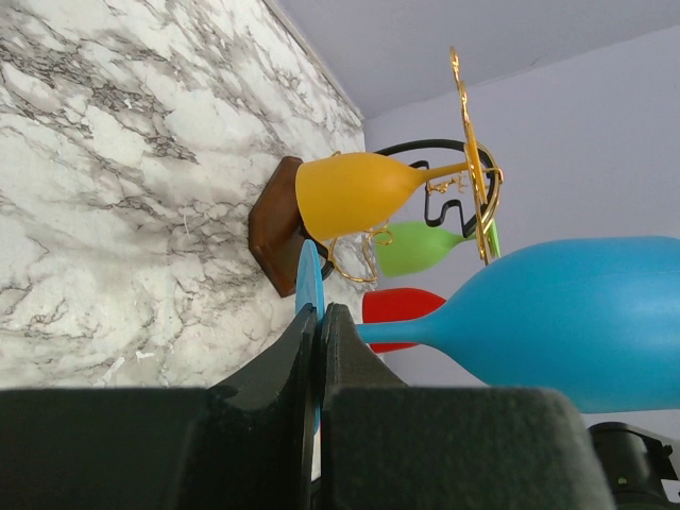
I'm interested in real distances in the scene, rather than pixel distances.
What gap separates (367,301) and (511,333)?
383mm

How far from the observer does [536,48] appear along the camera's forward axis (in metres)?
0.850

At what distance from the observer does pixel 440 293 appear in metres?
0.910

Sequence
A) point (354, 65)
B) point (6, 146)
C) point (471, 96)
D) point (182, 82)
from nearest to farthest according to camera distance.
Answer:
point (6, 146)
point (182, 82)
point (354, 65)
point (471, 96)

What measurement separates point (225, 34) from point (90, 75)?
241 millimetres

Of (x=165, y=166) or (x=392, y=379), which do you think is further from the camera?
(x=165, y=166)

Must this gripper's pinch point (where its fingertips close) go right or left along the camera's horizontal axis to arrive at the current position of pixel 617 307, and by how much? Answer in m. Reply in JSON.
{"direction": "right", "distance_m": 0.110}

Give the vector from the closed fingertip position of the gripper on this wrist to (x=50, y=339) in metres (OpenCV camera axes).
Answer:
(-0.194, 0.035, 0.132)

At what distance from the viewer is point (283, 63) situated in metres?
0.669

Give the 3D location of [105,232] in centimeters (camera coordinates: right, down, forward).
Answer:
(-19.2, -2.3, 33.3)

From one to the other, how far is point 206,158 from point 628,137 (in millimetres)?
797

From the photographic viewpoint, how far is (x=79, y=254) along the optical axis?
1.015 ft

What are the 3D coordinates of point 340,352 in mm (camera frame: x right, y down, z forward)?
(-1, 21, 98)

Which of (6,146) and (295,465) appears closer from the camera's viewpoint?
(295,465)

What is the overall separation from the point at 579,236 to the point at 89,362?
0.835 meters

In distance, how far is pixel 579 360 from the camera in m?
0.156

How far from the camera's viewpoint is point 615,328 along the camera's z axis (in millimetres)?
153

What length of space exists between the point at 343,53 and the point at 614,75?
550 mm

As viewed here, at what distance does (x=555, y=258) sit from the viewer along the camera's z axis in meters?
0.169

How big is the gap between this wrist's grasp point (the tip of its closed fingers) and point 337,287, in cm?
57.9

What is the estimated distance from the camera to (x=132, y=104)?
0.376 meters

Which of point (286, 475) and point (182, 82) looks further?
point (182, 82)

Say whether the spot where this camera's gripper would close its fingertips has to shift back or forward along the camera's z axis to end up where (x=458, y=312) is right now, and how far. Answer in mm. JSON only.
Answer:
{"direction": "forward", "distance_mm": 20}

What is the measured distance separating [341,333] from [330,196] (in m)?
0.292

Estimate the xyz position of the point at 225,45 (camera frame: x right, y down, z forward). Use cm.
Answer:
(-15.1, -27.4, 52.7)

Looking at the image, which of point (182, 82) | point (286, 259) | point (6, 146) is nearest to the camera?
point (6, 146)

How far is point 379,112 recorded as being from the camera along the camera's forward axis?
1.041 m
